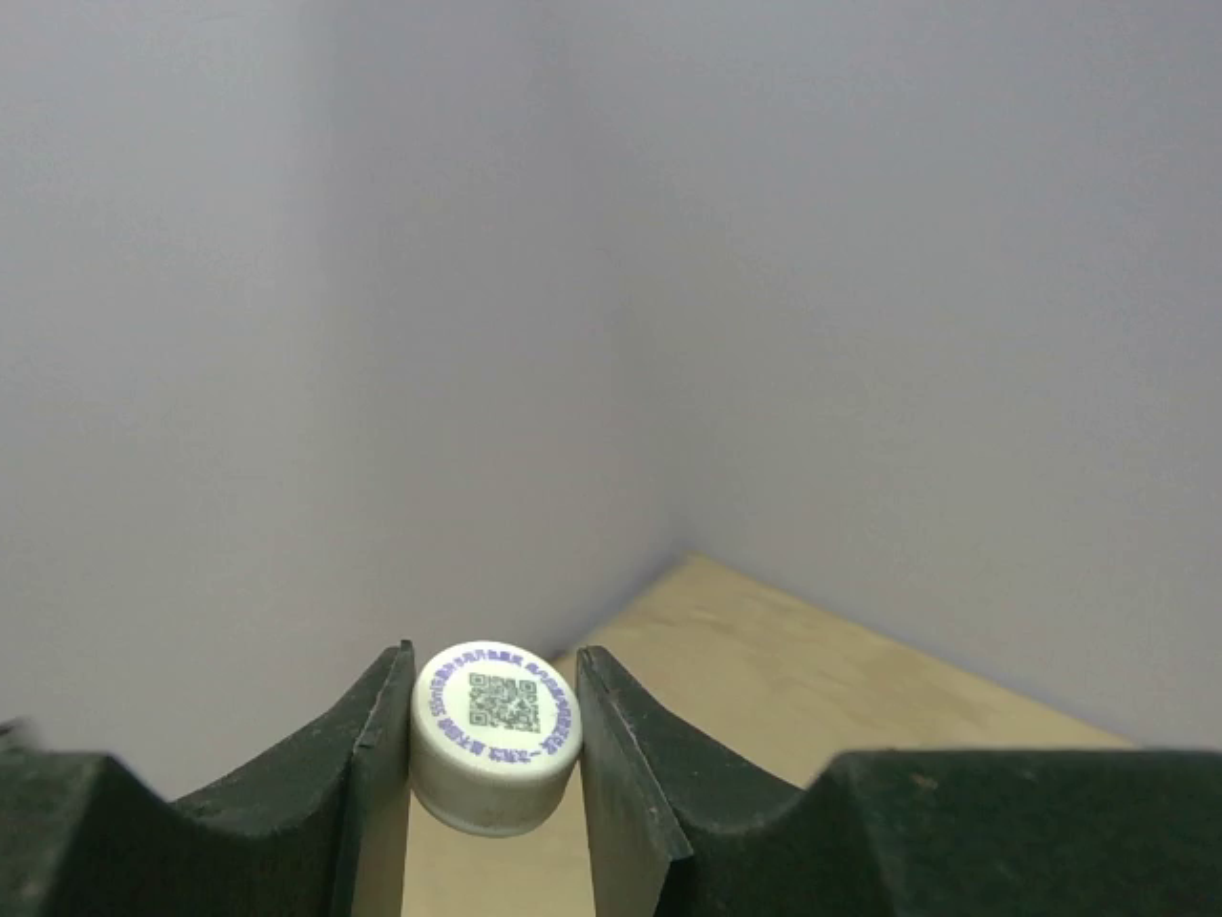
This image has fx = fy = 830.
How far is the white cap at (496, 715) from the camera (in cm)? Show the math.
Actual size ≈ 2.8 cm
Edges: (496, 642), (496, 835)
Apparent size = 835 - 642 = 193 px
Depth = focal length × actual size / apparent size = 830 × 2.8 / 193 = 12.0 cm
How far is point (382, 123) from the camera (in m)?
0.694
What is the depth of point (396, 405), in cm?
76.6
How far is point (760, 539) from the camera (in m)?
0.912
